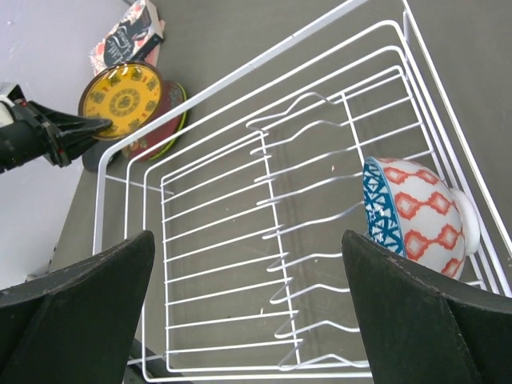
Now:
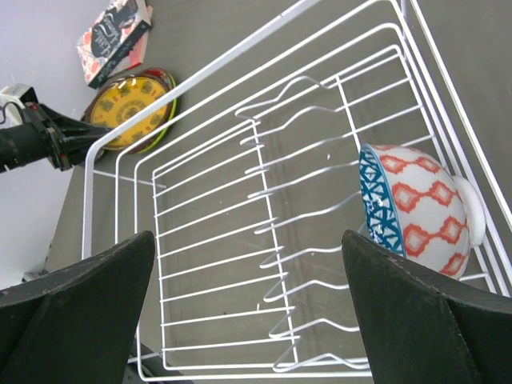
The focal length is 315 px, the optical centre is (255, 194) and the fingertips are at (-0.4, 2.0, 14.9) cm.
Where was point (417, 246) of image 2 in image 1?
[416, 251]
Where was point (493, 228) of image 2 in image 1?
[487, 237]
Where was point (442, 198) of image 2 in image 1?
[440, 207]
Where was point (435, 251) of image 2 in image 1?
[433, 255]
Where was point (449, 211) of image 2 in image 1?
[446, 219]
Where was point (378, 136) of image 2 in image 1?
[380, 149]
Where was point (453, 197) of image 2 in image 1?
[450, 207]
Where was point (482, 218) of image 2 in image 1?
[476, 227]
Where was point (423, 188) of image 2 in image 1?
[423, 198]
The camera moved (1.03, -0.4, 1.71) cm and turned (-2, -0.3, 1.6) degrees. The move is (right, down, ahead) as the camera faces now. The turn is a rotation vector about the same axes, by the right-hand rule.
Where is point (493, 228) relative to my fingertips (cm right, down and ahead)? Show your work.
In image 1: (487, 237)
Lens distortion: small
With the camera's turn undone = (487, 237) rotated by (2, 0.3, -1.6) degrees = (490, 219)
Parallax in y = 219 − 228 = -9 px, too small to triangulate
Depth by eye ≈ 19.0 cm
Right of the camera ≈ 14.6 cm
Down from the camera ≈ 2.1 cm
Offset = (right, down, depth) − fingertips = (14.6, 2.1, 19.0) − (-0.4, 2.0, 14.9) = (15.0, 0.1, 4.1) cm
Would the fingertips close on that exact spot? no
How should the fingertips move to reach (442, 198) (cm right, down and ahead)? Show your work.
In image 1: (440, 207)
Lens distortion: small
With the camera's turn undone = (440, 207) rotated by (2, 0.3, -1.6) degrees = (442, 191)
Parallax in y = 191 − 198 = -7 px, too small to triangulate
Depth by eye ≈ 17.3 cm
Right of the camera = (x − centre x) × depth / focal length = (442 − 255) × 17.3 / 315 = 10.3 cm
Down from the camera = (y − centre y) × depth / focal length = (198 − 194) × 17.3 / 315 = 0.2 cm
Offset = (right, down, depth) − fingertips = (10.3, 0.2, 17.3) − (-0.4, 2.0, 14.9) = (10.7, -1.8, 2.4) cm
Would the fingertips close on that exact spot? no
